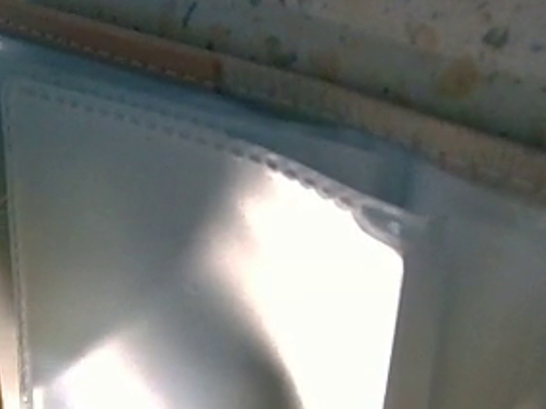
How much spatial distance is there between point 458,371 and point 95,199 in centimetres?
5.7

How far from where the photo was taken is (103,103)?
100 mm

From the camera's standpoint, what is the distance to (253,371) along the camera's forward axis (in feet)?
0.288

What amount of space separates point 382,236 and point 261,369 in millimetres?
25

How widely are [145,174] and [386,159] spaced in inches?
1.42

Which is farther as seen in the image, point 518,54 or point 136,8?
point 136,8

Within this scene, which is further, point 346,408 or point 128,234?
point 128,234

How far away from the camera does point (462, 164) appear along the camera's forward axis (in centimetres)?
6.7

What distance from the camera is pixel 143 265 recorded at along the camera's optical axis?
3.91 inches

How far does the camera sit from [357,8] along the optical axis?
0.074 metres

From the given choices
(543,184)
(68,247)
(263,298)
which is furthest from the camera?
(68,247)

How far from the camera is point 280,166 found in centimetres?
7.9

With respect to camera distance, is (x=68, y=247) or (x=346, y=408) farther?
(x=68, y=247)

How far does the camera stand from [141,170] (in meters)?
0.096

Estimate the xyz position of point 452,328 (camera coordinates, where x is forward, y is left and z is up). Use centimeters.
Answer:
(6.9, -1.6, -1.1)

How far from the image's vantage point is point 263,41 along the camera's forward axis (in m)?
0.083

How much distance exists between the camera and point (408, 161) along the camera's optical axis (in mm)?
69

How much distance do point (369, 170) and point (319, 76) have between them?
1.3 cm

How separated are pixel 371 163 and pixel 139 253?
0.040m

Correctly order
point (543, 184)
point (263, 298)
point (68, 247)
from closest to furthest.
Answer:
point (543, 184) → point (263, 298) → point (68, 247)

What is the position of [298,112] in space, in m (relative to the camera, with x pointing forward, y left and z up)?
(0.080, -0.002, 0.009)

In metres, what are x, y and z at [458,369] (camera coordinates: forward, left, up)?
(0.069, -0.017, -0.015)
